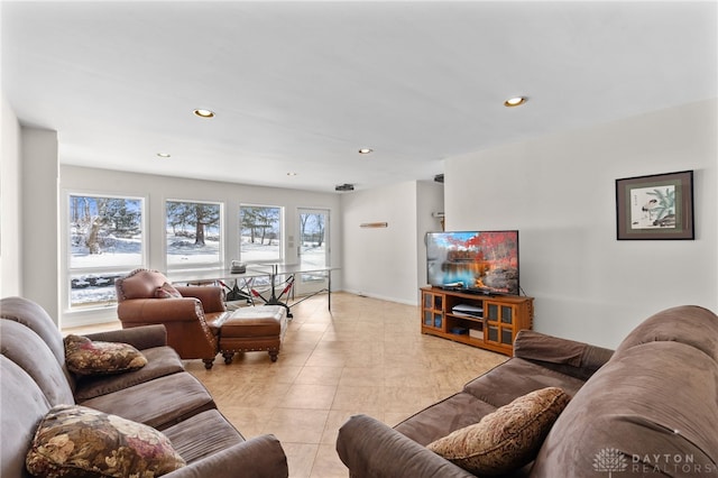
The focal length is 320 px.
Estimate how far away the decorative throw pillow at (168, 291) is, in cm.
332.4
